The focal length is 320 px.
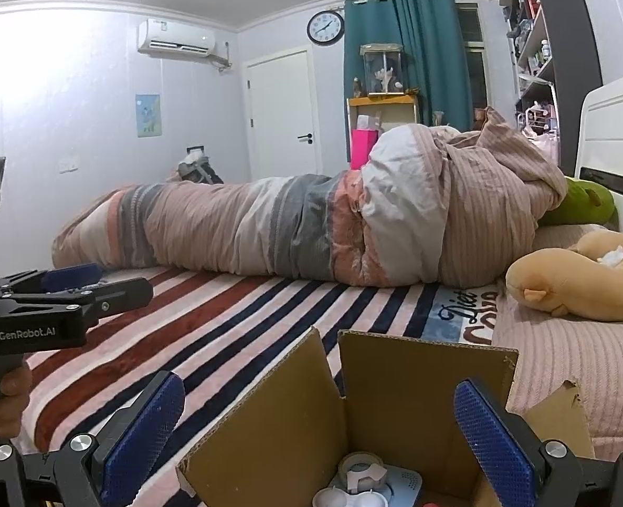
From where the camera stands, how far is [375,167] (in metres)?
0.664

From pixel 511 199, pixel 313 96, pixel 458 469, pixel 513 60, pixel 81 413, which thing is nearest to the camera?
pixel 458 469

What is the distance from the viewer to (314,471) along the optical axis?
21.5 cm

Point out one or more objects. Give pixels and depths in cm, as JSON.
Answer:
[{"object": "cardboard box", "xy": [264, 452], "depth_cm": 17.2}, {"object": "bed", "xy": [222, 326], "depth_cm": 61.2}]

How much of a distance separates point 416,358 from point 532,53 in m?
2.319

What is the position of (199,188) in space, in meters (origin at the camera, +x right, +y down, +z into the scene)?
(-0.327, -0.196, 0.903)

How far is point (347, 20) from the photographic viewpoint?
102.19 inches

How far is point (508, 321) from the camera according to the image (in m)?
0.461

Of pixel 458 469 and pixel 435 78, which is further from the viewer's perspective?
pixel 435 78

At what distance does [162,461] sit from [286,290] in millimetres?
497

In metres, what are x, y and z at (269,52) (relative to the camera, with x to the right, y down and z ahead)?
(-0.477, -2.298, 3.160)

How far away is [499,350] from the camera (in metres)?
0.172

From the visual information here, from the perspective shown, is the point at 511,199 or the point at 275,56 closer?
the point at 511,199

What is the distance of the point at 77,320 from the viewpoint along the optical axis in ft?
0.388

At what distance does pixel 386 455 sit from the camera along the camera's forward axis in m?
0.244

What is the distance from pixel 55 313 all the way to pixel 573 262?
21.98 inches

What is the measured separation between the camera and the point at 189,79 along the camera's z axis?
2805mm

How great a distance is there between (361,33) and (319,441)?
3324 millimetres
